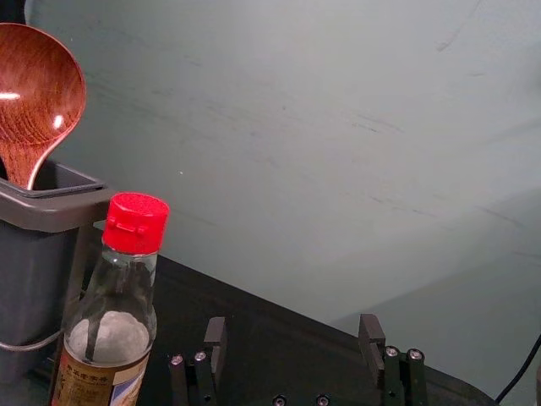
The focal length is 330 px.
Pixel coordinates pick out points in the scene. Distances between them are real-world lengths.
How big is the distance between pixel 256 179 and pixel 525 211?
535 millimetres

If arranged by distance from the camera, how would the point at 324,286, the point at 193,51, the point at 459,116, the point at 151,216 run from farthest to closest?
1. the point at 324,286
2. the point at 193,51
3. the point at 459,116
4. the point at 151,216

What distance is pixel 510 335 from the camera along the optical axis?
27.35 inches

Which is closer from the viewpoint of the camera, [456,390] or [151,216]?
[151,216]

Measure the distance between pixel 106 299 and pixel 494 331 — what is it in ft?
2.619

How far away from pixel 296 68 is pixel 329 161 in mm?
198

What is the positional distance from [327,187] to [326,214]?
5.9cm

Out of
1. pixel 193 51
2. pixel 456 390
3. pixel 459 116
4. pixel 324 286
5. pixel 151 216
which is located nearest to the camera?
pixel 151 216

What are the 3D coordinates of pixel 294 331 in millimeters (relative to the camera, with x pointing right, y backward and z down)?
(30, -397, 153)

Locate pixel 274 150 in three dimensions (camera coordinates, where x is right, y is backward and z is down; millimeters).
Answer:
(9, -703, -113)

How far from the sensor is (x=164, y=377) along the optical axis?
0.284 metres

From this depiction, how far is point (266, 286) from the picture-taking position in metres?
0.777

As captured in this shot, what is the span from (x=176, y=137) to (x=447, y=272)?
0.650 meters

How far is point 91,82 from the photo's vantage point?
2.456 ft

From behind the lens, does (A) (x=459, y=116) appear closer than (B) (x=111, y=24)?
Yes

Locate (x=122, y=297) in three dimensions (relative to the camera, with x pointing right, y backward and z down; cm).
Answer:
(-7.9, -17.8, 5.0)

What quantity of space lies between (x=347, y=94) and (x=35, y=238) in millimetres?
602

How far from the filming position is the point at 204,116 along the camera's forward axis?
2.345 feet

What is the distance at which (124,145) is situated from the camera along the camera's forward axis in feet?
2.513

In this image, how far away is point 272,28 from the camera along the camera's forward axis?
25.58 inches

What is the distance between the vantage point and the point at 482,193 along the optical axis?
0.645 meters

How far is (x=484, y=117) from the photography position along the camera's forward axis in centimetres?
61.5

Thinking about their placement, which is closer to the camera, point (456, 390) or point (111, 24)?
point (456, 390)
